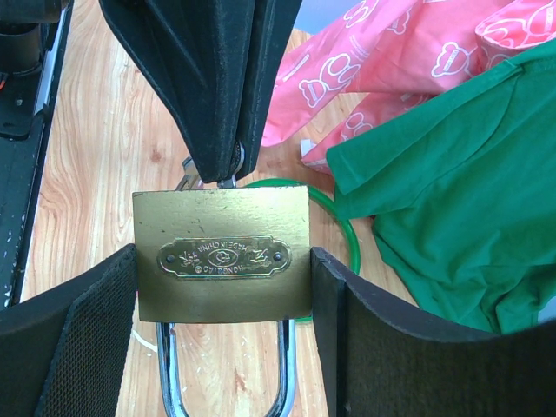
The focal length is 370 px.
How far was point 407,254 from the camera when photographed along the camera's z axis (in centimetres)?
54.9

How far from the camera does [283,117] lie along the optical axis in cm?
44.2

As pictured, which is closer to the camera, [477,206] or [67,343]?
[67,343]

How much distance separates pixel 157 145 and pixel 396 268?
1.199 ft

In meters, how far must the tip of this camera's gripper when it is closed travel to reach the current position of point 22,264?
0.265

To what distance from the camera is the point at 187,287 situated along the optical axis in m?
0.135

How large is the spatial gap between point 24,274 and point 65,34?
1.007ft

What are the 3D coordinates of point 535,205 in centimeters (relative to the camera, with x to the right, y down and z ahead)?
(28.2, -0.4, 43.8)

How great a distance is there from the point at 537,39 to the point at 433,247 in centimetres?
27.6

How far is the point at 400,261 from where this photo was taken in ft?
1.818

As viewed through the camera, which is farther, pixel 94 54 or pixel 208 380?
pixel 94 54

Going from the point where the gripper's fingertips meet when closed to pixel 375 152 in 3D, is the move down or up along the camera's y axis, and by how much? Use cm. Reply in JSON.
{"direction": "up", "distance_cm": 7.3}

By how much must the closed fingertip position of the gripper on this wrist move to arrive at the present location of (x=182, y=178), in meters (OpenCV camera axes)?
(-0.093, -0.054, 0.284)

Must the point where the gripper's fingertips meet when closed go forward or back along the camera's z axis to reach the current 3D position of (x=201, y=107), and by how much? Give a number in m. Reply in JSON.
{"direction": "back", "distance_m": 0.018}

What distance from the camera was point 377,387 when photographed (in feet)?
0.245

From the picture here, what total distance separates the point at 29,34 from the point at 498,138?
0.451 m

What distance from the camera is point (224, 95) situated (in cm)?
11.9

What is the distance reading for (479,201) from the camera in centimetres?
43.6

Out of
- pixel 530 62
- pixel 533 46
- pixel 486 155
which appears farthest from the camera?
pixel 486 155

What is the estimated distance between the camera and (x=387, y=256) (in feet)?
1.802

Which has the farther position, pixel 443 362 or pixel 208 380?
pixel 208 380

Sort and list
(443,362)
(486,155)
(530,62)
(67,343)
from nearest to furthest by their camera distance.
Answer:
(443,362)
(67,343)
(530,62)
(486,155)

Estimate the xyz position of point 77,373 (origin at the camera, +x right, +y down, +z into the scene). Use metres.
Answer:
(-0.047, 0.038, 0.082)

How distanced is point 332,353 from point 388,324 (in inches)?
1.52

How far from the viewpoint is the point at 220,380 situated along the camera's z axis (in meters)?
0.360

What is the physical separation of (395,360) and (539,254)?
0.530 m

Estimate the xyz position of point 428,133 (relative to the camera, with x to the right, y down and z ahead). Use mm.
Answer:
(136, -69, 355)
